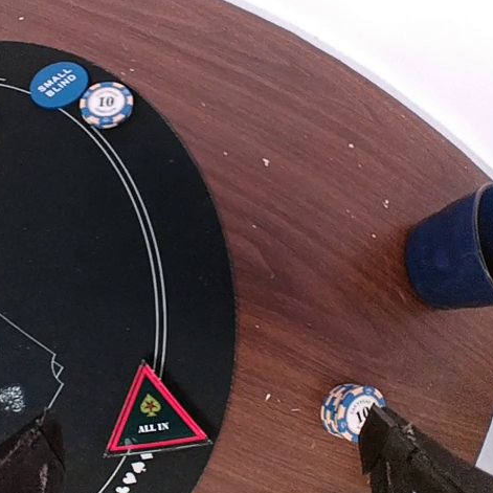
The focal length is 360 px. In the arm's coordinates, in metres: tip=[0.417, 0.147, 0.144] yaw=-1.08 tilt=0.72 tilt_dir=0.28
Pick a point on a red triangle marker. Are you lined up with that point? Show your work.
Red triangle marker: pixel (153, 422)
Going straight down, the gripper lands at: (180, 390)
Offset right in the image ≈ -0.018 m
Offset up in the image ≈ -0.020 m
Image right, in the arm's axes = (cos(yaw), sin(yaw)) = (cos(-1.08), sin(-1.08)) = (0.471, -0.882)
Image up, in the arm's axes = (-sin(yaw), cos(yaw)) = (0.882, 0.471)
Move = offset right × image right + offset up × image up = -0.018 × (0.471, -0.882) + (-0.020) × (0.882, 0.471) = (-0.026, 0.006) m
New position = tip + move = (0.417, 0.147) + (-0.026, 0.006) = (0.391, 0.153) m
Length of the move = √((-0.026)² + 0.006²) = 0.027 m
Lined up (within 0.02 m)? 0.027 ≥ 0.02, so no
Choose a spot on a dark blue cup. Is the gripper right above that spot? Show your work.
Dark blue cup: pixel (471, 256)
Going straight down, the gripper lands at: (180, 390)
Offset right in the image ≈ 0.182 m
Offset up in the image ≈ 0.071 m
Image right, in the arm's axes = (cos(yaw), sin(yaw)) = (cos(-1.08), sin(-1.08)) = (0.471, -0.882)
Image up, in the arm's axes = (-sin(yaw), cos(yaw)) = (0.882, 0.471)
Move = offset right × image right + offset up × image up = 0.182 × (0.471, -0.882) + 0.071 × (0.882, 0.471) = (0.148, -0.127) m
New position = tip + move = (0.417, 0.147) + (0.148, -0.127) = (0.565, 0.020) m
Length of the move = √(0.148² + (-0.127)²) = 0.195 m
Lined up (within 0.02 m)? 0.195 ≥ 0.02, so no
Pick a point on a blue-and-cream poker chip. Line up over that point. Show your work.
Blue-and-cream poker chip: pixel (106, 105)
Going straight down, the gripper lands at: (180, 390)
Offset right in the image ≈ -0.058 m
Offset up in the image ≈ 0.199 m
Image right, in the arm's axes = (cos(yaw), sin(yaw)) = (cos(-1.08), sin(-1.08)) = (0.471, -0.882)
Image up, in the arm's axes = (-sin(yaw), cos(yaw)) = (0.882, 0.471)
Move = offset right × image right + offset up × image up = -0.058 × (0.471, -0.882) + 0.199 × (0.882, 0.471) = (0.148, 0.145) m
New position = tip + move = (0.417, 0.147) + (0.148, 0.145) = (0.565, 0.292) m
Length of the move = √(0.148² + 0.145²) = 0.207 m
Already lined up (within 0.02 m)? 0.207 ≥ 0.02, so no
